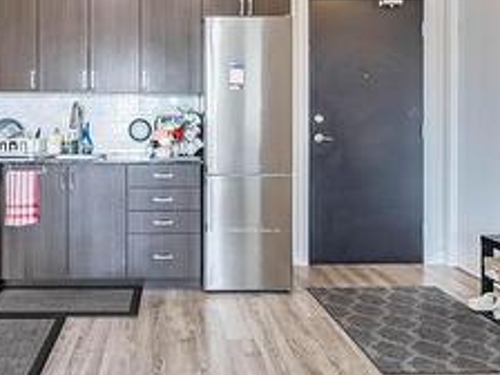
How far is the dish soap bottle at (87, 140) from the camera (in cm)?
449.2
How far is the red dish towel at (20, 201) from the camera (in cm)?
396.3
